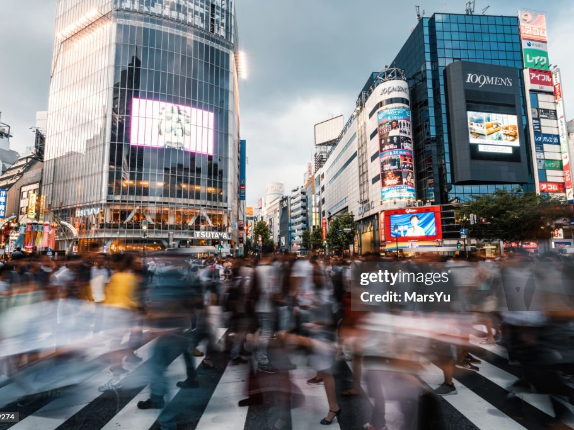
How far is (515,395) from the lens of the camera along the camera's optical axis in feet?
17.2

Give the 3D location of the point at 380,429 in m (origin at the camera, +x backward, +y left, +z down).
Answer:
(-4.22, -1.17, 2.68)

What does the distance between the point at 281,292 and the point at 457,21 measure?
235 ft

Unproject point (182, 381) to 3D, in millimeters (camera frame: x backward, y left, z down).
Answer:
(-6008, 1864, 2963)

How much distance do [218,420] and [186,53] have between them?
62.7 metres

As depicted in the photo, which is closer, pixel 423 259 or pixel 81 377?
pixel 81 377

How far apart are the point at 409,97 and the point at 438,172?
46.7 ft

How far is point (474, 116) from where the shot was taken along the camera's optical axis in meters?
54.2

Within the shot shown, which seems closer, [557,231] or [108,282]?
[108,282]

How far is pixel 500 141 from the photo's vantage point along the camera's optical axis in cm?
5485

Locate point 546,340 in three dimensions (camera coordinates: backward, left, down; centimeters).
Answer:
(-462, -356, 173)

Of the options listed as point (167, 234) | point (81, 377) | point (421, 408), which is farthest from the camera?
point (167, 234)

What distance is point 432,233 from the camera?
52317mm

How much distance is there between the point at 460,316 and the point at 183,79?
60.0 meters

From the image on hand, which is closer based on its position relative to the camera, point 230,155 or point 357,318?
point 357,318

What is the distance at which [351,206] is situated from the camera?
7603 centimetres

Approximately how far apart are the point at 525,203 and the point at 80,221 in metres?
60.8

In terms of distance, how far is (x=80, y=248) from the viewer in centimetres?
5283

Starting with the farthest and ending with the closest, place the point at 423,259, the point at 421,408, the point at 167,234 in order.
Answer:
the point at 167,234
the point at 423,259
the point at 421,408

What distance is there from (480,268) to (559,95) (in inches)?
2933

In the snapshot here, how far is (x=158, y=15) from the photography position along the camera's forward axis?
55559 millimetres

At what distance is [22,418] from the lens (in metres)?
4.61

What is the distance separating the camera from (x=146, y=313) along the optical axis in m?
5.42
